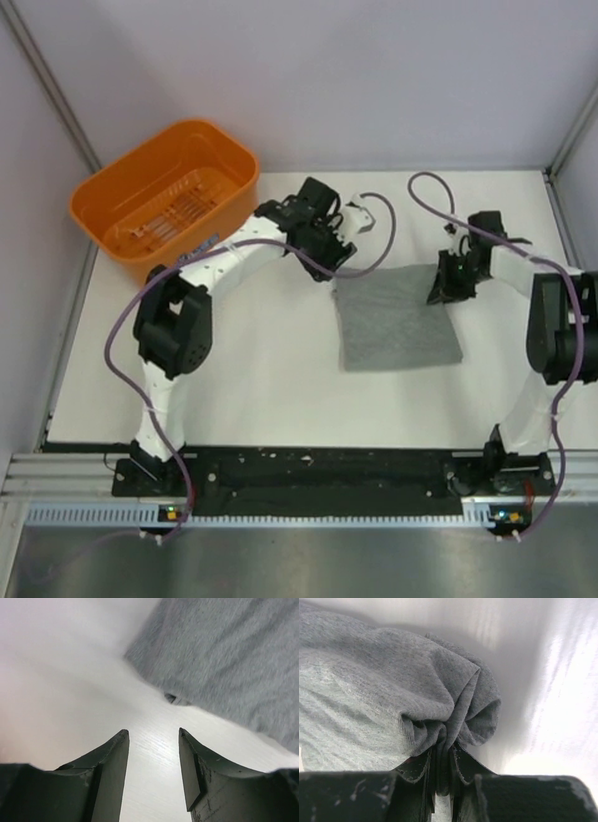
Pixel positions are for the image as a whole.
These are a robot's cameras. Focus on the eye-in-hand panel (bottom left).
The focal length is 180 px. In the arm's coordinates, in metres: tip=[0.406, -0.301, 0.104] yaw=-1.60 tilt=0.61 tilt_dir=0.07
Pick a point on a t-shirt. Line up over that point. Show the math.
T-shirt: at (224, 659)
Where the gripper would land: (158, 709)
Gap right in the image ~ 0.073 m
Gap up in the image ~ 0.058 m
Image right, in the arm's axes = (cos(yaw), sin(yaw)) = (cos(-1.60), sin(-1.60)) = (-0.029, -1.000)
Image up, in the arm's axes = (-sin(yaw), cos(yaw)) = (1.000, -0.029)
Move = gap right * image right + gap up * image up = 0.073 * (-0.029, -1.000) + 0.058 * (1.000, -0.029) = (0.056, -0.075) m
New position = tip + move = (0.406, -0.301) + (0.056, -0.075) = (0.462, -0.376) m
Length of the move = sqrt(0.056**2 + (-0.075)**2) = 0.094 m
Already lined up (within 0.02 m)? 0.094 >= 0.02, so no
